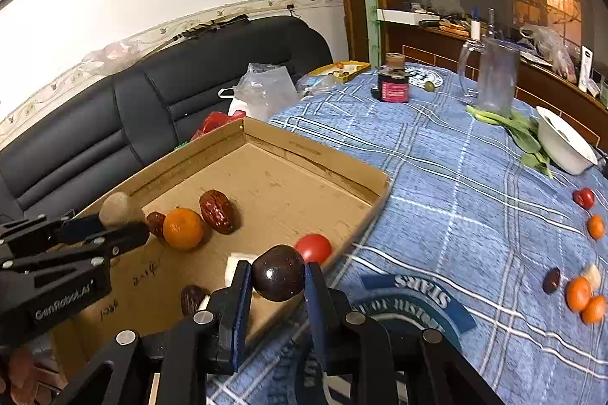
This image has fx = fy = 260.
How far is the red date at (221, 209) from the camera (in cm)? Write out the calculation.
True span ≈ 2.9 cm
Edge pixels: (207, 224), (231, 200)
Apparent span = √((231 − 207)² + (224 − 200)²) = 34 px
Depth = focal length × true span / apparent span = 260 × 2.9 / 34 = 22.2 cm
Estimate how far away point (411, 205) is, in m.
0.225
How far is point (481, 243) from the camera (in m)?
0.174
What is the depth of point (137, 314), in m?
0.170
